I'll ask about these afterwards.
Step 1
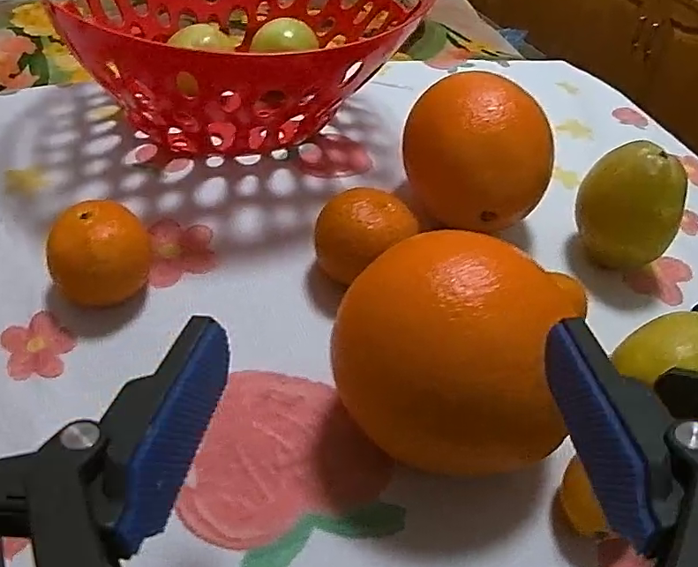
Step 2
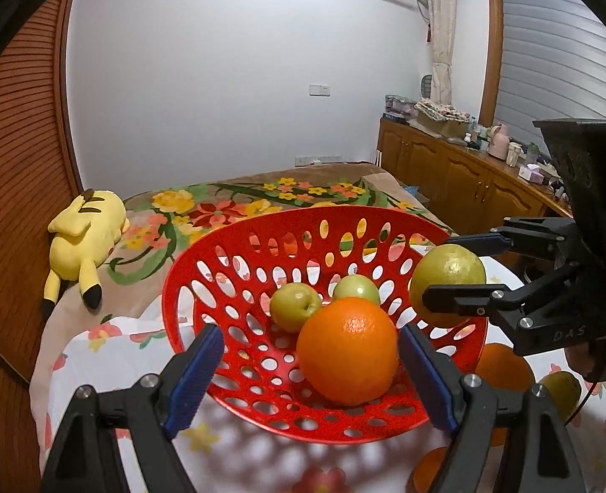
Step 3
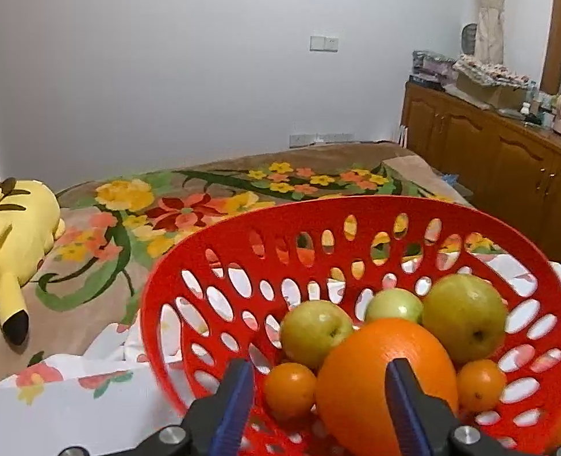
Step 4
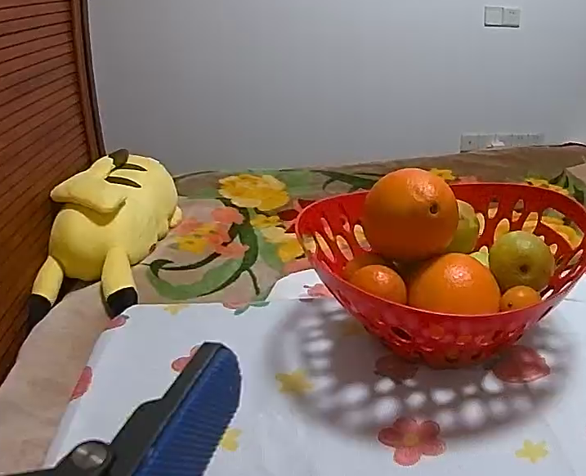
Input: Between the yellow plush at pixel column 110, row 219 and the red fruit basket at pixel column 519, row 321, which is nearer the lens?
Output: the red fruit basket
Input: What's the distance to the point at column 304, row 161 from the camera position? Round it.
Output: 90 inches
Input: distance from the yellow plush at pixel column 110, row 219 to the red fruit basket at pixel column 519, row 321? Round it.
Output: 33 inches
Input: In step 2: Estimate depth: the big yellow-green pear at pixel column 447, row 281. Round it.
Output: 6 inches
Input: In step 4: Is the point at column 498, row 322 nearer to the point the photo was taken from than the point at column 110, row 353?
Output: yes
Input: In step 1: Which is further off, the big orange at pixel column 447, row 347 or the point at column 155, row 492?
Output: the big orange at pixel column 447, row 347
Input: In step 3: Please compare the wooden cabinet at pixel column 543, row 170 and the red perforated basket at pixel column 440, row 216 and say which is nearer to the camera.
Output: the red perforated basket
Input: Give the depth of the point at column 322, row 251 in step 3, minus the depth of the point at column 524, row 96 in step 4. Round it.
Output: -71 inches
